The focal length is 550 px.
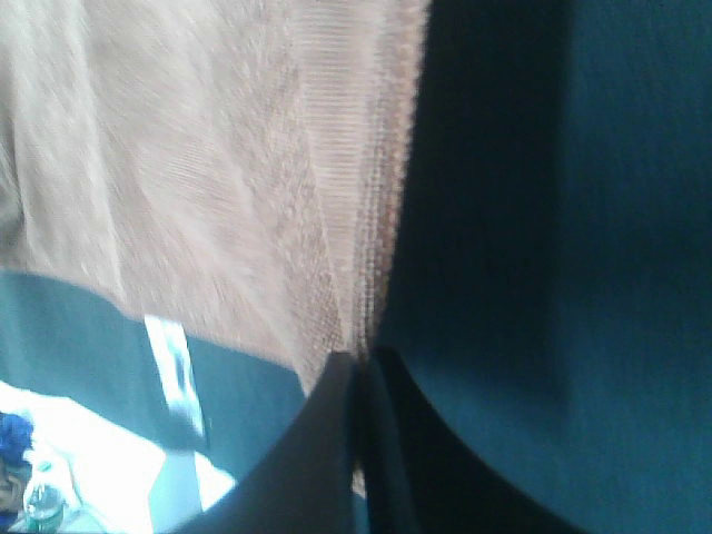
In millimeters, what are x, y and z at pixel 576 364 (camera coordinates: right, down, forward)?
(59, 31, 151)

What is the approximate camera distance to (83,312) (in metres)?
0.284

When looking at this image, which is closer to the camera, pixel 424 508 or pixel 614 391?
pixel 424 508

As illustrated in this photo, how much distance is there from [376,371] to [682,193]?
0.265ft

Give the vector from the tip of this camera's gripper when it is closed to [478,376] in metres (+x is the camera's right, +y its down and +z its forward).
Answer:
(0.037, 0.007, 0.047)

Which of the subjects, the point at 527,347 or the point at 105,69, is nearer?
the point at 527,347

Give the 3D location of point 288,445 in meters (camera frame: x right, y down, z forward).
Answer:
(-0.010, 0.029, 0.081)

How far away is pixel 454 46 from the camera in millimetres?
142

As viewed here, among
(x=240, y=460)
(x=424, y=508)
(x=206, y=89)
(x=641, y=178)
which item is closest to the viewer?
(x=424, y=508)

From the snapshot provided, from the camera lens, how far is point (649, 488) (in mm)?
151

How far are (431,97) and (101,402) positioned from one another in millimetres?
254

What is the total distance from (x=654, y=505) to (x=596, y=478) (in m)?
0.015

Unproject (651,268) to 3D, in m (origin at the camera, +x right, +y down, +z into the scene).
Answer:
(0.070, 0.005, 0.134)

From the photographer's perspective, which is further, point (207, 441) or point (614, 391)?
point (207, 441)

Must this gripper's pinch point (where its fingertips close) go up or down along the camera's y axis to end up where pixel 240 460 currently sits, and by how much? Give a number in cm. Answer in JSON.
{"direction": "down", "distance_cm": 6.2}

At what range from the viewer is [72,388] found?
0.318 meters

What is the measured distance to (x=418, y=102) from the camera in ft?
0.496

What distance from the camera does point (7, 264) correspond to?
0.301 m

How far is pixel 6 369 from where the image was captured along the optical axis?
354 mm

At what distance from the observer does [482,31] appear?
138 millimetres

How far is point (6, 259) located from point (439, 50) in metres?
0.264

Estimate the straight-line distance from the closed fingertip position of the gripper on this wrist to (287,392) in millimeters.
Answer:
103

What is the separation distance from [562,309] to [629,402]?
29 millimetres

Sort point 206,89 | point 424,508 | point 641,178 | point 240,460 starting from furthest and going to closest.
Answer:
1. point 240,460
2. point 206,89
3. point 641,178
4. point 424,508

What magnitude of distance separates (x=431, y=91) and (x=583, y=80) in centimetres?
3.8

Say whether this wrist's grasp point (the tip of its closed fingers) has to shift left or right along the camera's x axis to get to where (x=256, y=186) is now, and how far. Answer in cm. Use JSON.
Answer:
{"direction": "left", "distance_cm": 3.3}

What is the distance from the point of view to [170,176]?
209 millimetres
